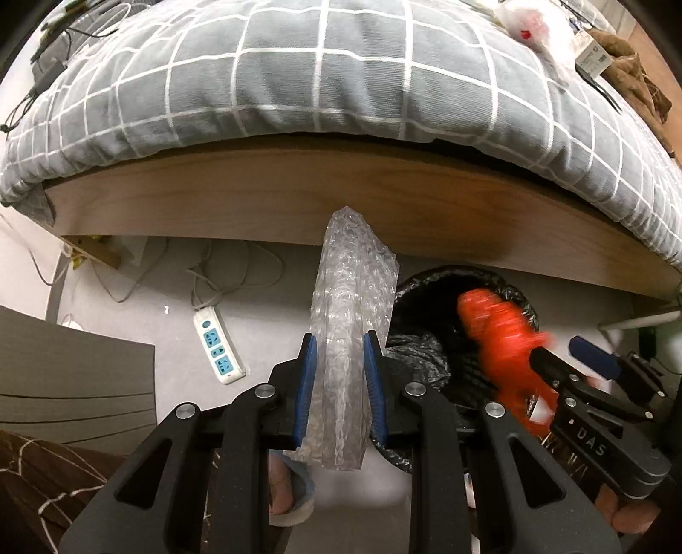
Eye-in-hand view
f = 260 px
In the depth comparison of the white power strip seen at (218, 346) and the grey checked quilt seen at (324, 68), the closer one is the grey checked quilt.
From the camera, the surface at (464, 361) is more distant than the surface at (292, 160) by two hundred fifty-eight millimetres.
Between the surface at (511, 224) and the white power strip seen at (218, 346), the distance is five hundred fifty-six millimetres.
From the viewpoint of this photo, the surface at (511, 224) is two hundred twenty-five millimetres away.
